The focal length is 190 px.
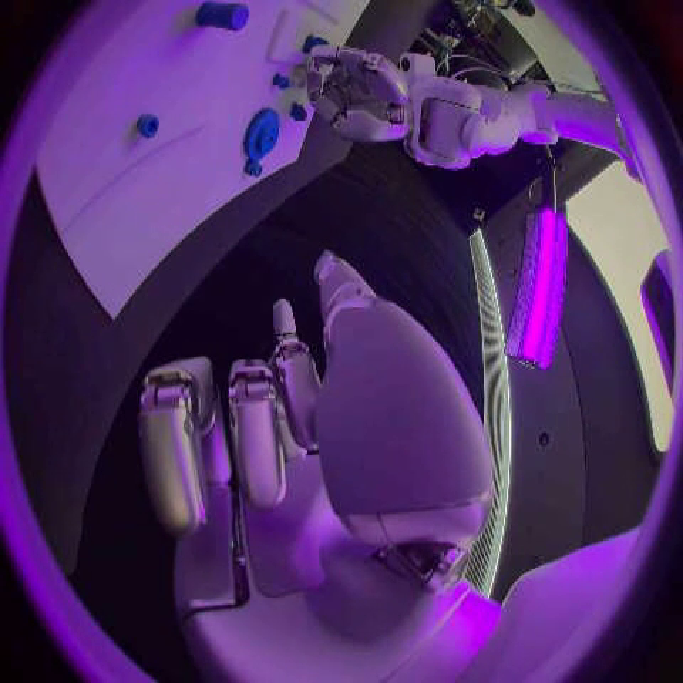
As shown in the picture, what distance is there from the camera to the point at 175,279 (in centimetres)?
21.4

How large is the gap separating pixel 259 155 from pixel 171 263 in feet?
0.545

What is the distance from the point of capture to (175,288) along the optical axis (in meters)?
0.223

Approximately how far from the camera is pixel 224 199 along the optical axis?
0.218 metres

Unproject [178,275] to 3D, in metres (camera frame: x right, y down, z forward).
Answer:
(-0.227, -0.076, 0.216)

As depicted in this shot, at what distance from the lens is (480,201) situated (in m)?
1.844

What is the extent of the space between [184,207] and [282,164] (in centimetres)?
22.1

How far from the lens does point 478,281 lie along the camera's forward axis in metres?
1.757

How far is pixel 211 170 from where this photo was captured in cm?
15.9

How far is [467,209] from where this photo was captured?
6.581ft

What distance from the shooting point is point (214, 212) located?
0.217 metres

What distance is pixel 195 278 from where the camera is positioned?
0.264 meters

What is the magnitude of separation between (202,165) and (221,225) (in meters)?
0.119

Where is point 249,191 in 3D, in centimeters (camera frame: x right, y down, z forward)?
(-14.6, -20.4, 26.9)

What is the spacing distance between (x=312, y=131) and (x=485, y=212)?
2.799 metres

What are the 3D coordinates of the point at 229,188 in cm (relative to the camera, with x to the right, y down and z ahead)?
(-14.8, -17.2, 21.3)
